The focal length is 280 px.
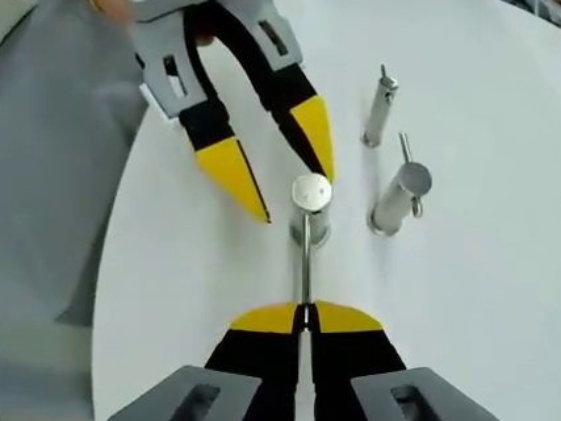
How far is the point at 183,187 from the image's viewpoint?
0.694ft

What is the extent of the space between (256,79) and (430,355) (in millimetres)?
211

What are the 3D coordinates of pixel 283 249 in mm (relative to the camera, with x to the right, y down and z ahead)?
(2, 26, 189)

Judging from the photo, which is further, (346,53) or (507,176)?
(346,53)

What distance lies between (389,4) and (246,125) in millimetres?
309

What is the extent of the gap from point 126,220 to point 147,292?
6.3cm

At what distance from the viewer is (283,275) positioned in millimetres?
182

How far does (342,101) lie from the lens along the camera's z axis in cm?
23.4

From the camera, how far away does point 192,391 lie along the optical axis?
5.3 cm

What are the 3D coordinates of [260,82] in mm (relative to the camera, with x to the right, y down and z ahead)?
(-12, -72, 145)

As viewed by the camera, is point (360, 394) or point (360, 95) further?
point (360, 95)

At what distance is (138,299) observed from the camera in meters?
0.180

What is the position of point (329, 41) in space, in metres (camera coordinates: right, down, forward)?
(0.054, -0.191, 0.271)

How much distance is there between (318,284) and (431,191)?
113mm

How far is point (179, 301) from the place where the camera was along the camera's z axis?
17.9cm

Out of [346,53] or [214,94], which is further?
[346,53]

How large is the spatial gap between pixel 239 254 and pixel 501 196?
22.2 centimetres

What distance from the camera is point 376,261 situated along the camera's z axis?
18.0cm

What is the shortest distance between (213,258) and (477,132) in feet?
0.856

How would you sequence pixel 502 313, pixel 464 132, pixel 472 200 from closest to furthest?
pixel 502 313, pixel 472 200, pixel 464 132

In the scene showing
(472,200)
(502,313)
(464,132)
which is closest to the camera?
(502,313)

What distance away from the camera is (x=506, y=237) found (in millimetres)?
174

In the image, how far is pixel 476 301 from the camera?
0.160 meters
